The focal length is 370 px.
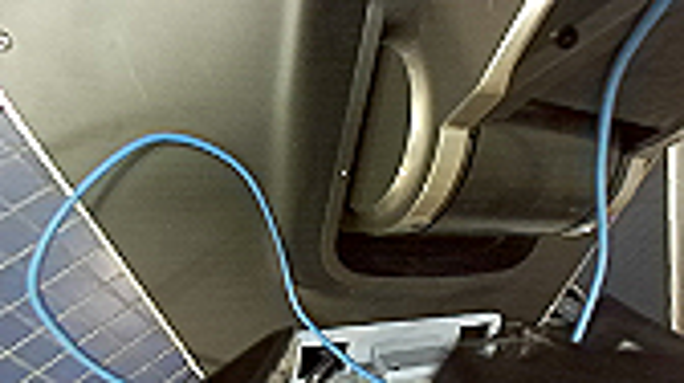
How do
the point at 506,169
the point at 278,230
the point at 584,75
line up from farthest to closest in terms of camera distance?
the point at 278,230 → the point at 506,169 → the point at 584,75

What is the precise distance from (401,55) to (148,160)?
14.9 cm

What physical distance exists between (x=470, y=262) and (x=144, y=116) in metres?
0.264

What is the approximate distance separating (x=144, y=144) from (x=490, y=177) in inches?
7.33

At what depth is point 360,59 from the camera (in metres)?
0.204

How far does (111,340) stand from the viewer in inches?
22.00

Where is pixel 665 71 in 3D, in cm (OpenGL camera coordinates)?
(14.6, 5.8, -16.1)

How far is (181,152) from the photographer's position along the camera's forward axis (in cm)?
20.7

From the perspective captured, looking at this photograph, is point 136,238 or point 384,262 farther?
point 384,262

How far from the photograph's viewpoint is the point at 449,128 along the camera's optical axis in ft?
0.579

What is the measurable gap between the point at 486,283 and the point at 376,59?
0.204 m

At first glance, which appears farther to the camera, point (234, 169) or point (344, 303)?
point (344, 303)

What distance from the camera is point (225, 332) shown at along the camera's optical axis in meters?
0.250

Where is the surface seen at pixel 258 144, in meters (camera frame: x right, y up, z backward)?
(-0.049, 0.035, -0.226)

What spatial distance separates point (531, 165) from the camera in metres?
0.198

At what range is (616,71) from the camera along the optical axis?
150mm

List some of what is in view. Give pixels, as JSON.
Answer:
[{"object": "blue cable", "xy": [262, 201]}]

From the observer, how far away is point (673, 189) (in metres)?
1.012
